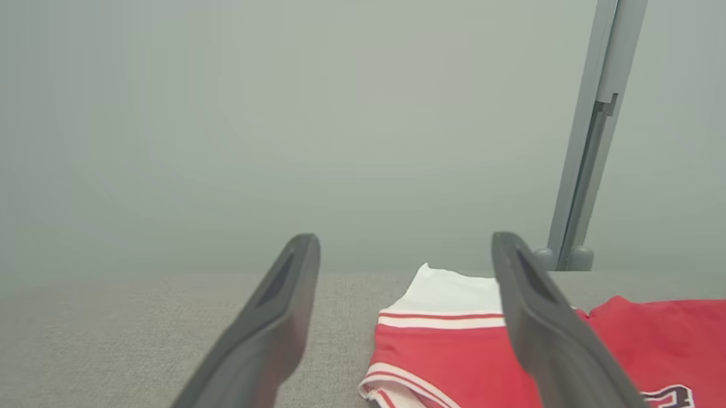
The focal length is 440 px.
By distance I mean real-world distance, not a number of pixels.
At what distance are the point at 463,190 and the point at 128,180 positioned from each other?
1.628 ft

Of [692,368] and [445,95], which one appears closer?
[692,368]

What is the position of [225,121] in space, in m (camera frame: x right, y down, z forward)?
(-0.189, -0.117, 0.634)

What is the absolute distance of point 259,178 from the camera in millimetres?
667

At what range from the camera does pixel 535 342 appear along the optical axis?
77 millimetres

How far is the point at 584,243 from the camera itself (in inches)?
28.42

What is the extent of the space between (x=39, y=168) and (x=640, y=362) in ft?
2.508

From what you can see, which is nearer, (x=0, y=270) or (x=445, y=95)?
(x=445, y=95)

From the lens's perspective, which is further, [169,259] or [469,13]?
[169,259]

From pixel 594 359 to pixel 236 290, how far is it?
1.201ft

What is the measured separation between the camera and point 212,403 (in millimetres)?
65

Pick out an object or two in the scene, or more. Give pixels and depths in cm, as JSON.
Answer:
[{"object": "jersey", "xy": [689, 383], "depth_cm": 25.4}]

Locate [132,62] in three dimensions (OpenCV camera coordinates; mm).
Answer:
(-299, -186, 602)

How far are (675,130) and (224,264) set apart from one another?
2.460 ft

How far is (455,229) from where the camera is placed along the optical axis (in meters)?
0.701

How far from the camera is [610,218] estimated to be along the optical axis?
0.701 m

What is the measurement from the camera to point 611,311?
12.13 inches

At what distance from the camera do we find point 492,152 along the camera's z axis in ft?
2.143
